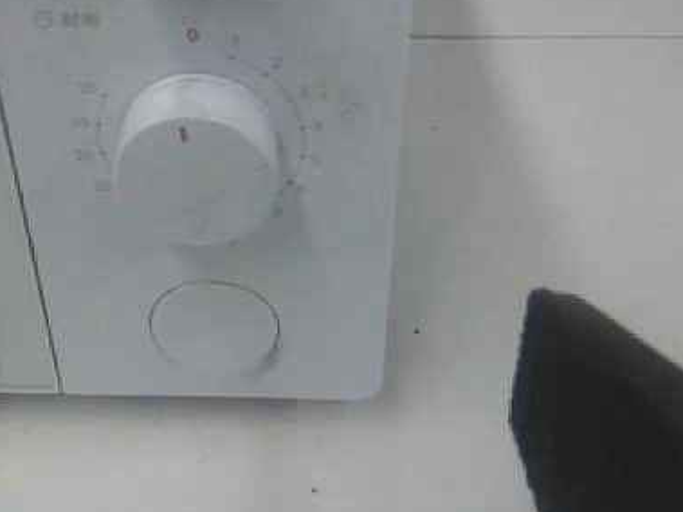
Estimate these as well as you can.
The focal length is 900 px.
> What's the minimum gripper opening that fits around the timer knob in centimeters?
Approximately 3.6 centimeters.
> What's the minimum gripper opening that fits around the round door button in centimeters?
Approximately 3.5 centimeters.
> I'm trying to tell which is farther from the camera, the timer knob or the round door button.
The round door button.
